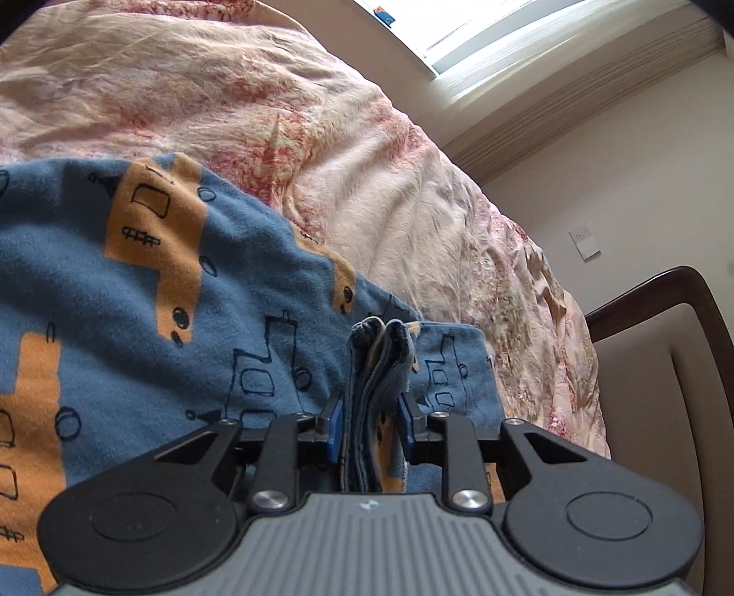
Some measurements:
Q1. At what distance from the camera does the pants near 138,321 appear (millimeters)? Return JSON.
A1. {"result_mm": 99}

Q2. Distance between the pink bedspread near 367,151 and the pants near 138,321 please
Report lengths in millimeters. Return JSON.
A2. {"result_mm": 240}

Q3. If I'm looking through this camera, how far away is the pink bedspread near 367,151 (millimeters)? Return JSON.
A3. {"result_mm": 273}

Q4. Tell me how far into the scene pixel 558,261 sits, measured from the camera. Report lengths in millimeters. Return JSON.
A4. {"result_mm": 1315}

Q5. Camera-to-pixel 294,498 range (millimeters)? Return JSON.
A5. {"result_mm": 61}

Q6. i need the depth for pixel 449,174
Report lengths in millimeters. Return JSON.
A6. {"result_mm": 431}

